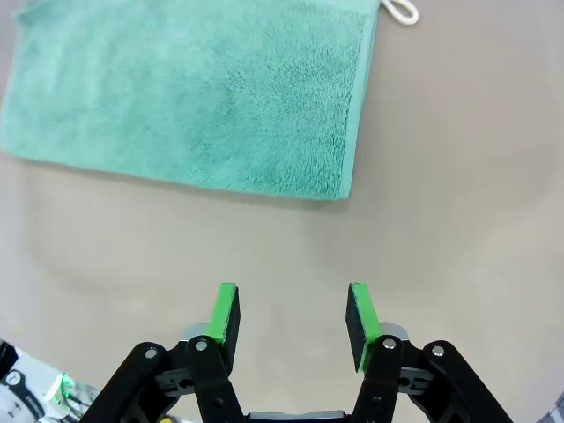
From where the picture was taken, the spot at pixel 521,121 is about 207 mm away.
Comparing the spot at pixel 385,284 with the spot at pixel 204,404, the nearer to the camera is the spot at pixel 204,404.
The spot at pixel 385,284 and the spot at pixel 232,92 are 200 mm apart.
From where the picture was taken, the spot at pixel 331,364 is about 297 mm away.
The camera is separated from the spot at pixel 337,88 by 215 mm.
Of the spot at pixel 186,271 and the spot at pixel 232,92, the camera is farther from the spot at pixel 186,271.
The spot at pixel 204,404 and the spot at pixel 331,364 sit about 250 mm from each other.
